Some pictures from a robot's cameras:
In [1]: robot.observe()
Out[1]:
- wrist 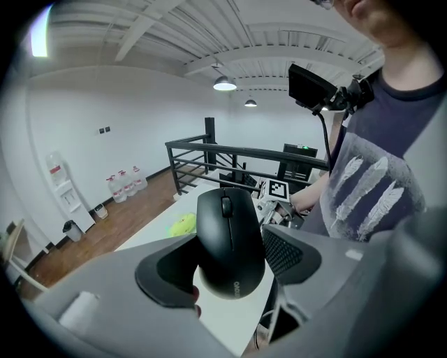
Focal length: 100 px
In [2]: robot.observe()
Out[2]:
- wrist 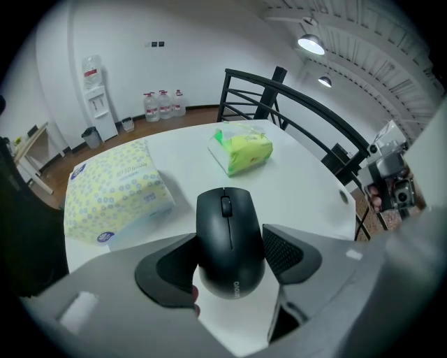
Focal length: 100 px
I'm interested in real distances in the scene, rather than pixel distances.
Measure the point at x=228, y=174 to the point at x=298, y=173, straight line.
Estimated: 0.7 ft.
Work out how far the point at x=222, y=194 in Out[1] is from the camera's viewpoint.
Around 0.4 ft.
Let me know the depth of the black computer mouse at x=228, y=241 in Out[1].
Around 0.3 ft.
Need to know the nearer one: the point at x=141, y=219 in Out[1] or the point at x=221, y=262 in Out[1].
That's the point at x=221, y=262 in Out[1].
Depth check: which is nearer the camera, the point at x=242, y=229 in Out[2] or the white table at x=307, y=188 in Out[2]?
It's the point at x=242, y=229 in Out[2].
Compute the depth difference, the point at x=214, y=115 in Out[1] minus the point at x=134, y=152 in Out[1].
Estimated 7.8 ft.
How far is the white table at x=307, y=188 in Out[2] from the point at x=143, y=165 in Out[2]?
I get 1.2 ft.
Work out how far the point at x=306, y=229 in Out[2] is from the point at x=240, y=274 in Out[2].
Just about 0.6 ft.
